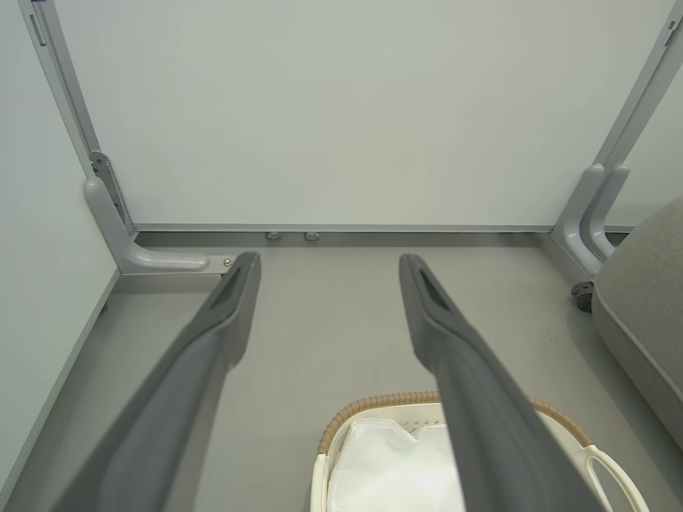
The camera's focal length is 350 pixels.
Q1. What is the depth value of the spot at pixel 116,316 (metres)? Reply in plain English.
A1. Approximately 0.615 m.

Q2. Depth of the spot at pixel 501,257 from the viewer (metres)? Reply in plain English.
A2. The depth is 0.846 m.

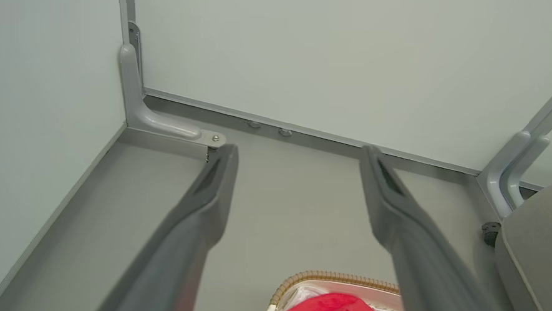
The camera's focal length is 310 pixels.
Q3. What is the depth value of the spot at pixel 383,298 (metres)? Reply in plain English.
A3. Approximately 0.453 m.

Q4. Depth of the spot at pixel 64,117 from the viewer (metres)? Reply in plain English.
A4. The depth is 0.440 m.

